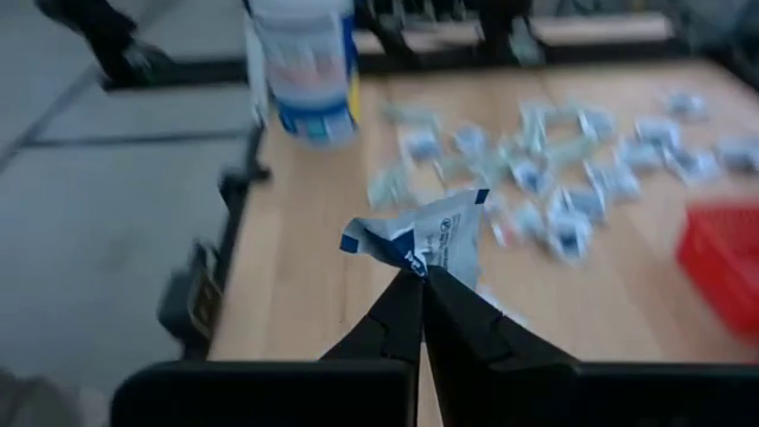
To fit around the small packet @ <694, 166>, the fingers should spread 59 millimeters.
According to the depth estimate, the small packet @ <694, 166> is 457 millimeters from the camera.
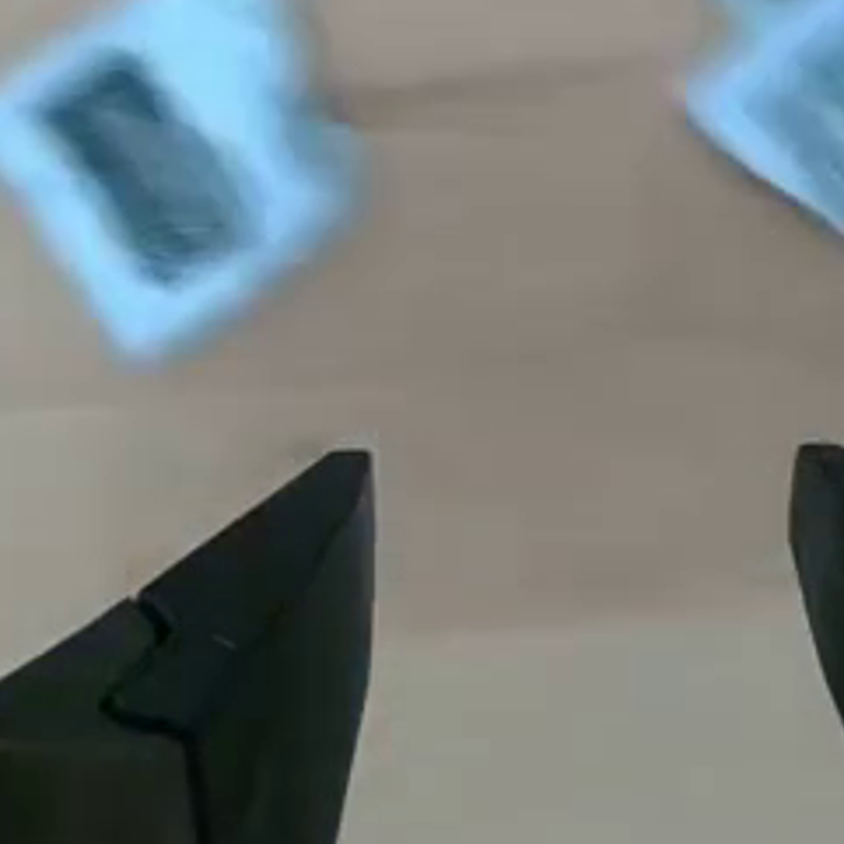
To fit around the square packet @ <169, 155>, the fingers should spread 51 millimeters.
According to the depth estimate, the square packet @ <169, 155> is 180 millimeters from the camera.
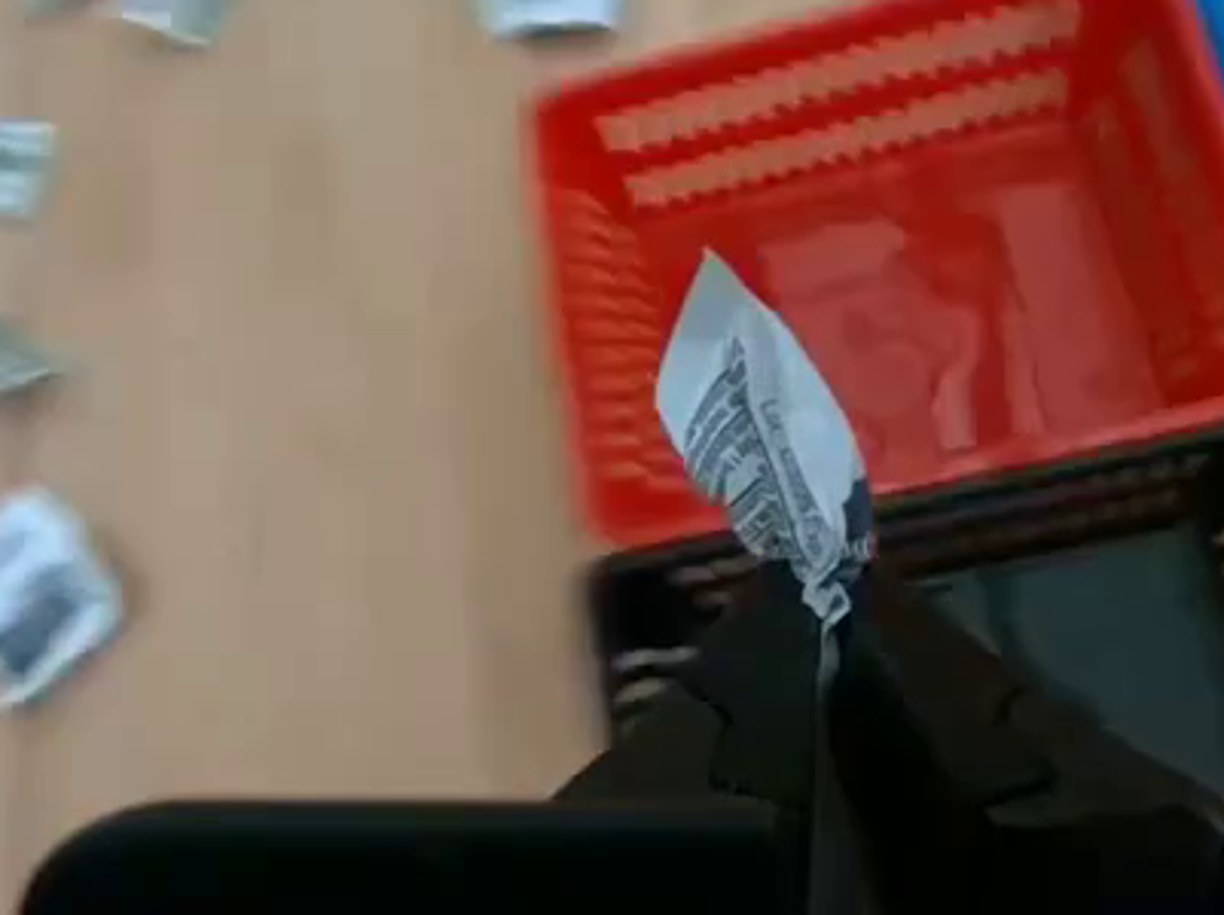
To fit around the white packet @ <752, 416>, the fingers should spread 17 millimeters.
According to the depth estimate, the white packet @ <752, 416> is 99 millimeters from the camera.
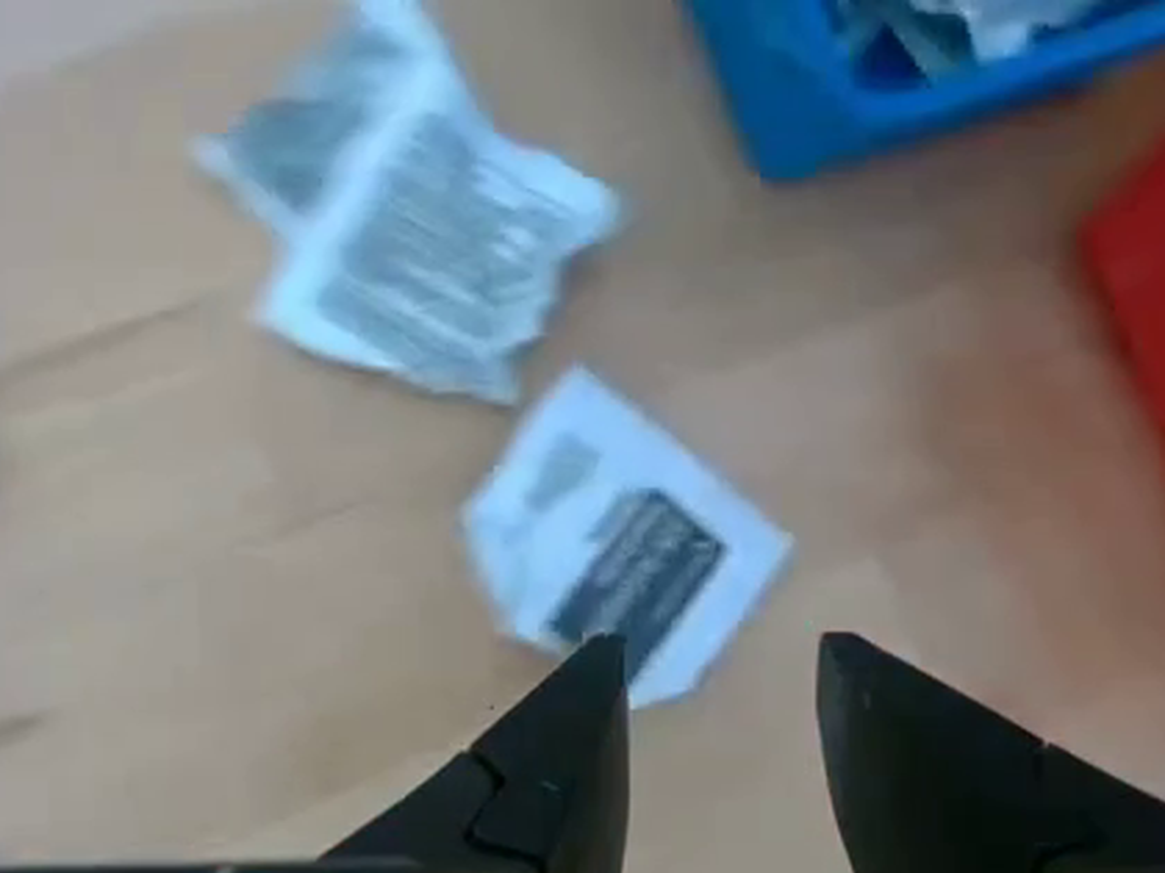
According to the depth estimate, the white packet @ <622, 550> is 170 millimeters from the camera.
